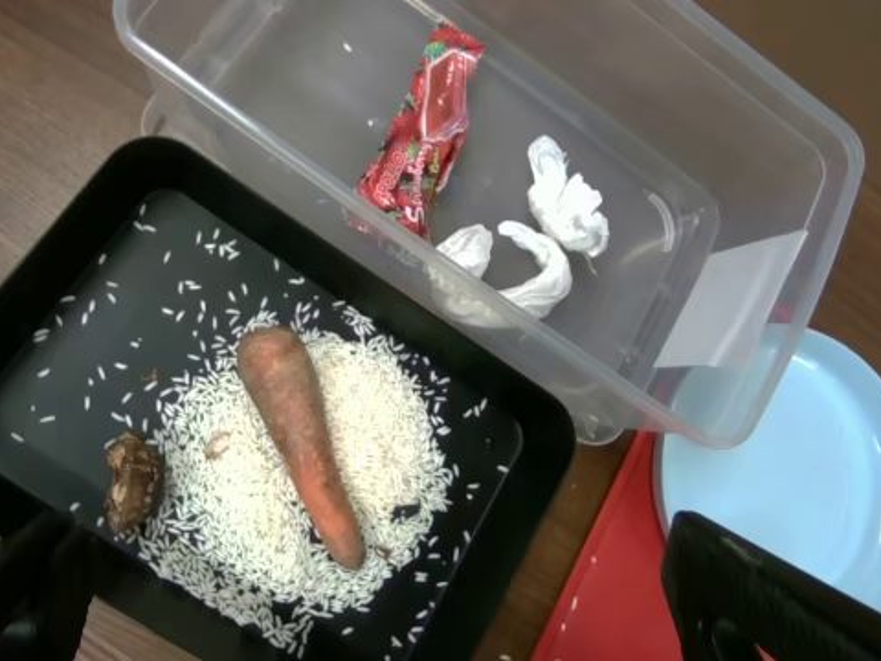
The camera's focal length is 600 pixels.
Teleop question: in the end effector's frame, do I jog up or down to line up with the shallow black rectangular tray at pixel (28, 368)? down
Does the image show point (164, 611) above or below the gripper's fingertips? below
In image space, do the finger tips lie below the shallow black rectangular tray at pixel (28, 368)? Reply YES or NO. YES
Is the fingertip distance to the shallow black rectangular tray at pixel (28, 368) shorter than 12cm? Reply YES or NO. NO
